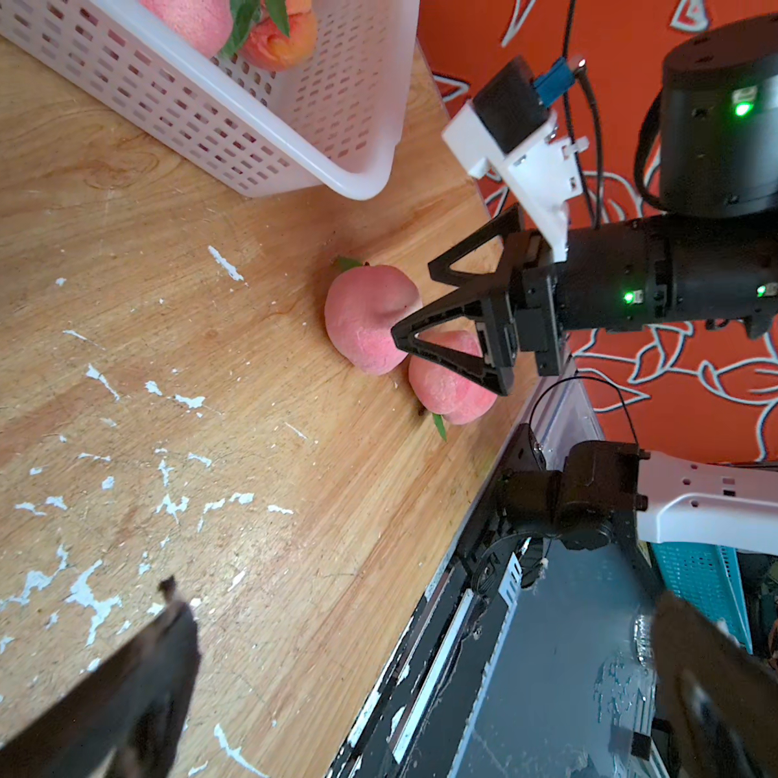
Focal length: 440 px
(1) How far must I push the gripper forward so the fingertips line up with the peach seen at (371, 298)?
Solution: 23.6 cm
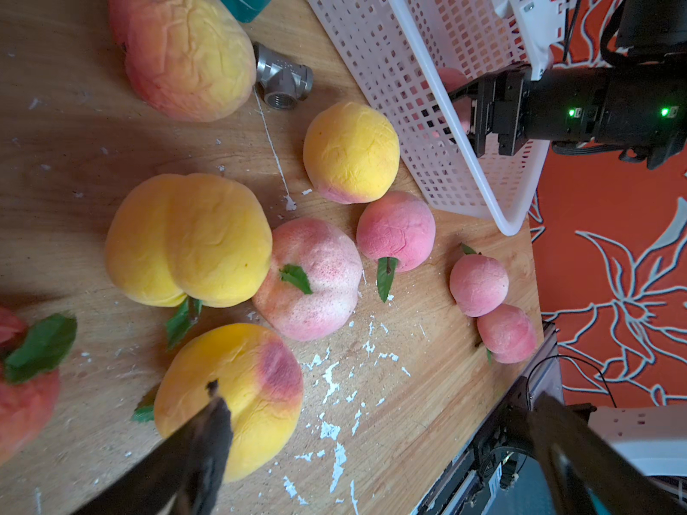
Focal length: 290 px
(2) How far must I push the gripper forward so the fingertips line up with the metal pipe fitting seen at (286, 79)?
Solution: 19.7 cm
